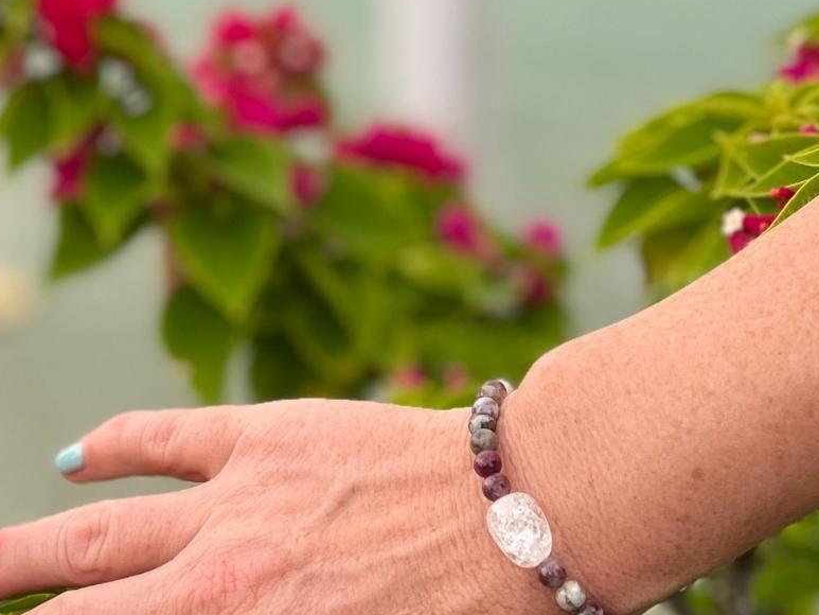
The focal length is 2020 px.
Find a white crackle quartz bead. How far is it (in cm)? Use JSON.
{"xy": [519, 529], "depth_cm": 46.8}
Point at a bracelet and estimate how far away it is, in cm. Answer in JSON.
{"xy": [533, 528], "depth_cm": 46.8}
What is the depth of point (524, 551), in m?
0.466
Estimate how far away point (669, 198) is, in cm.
60.2
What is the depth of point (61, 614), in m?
0.469
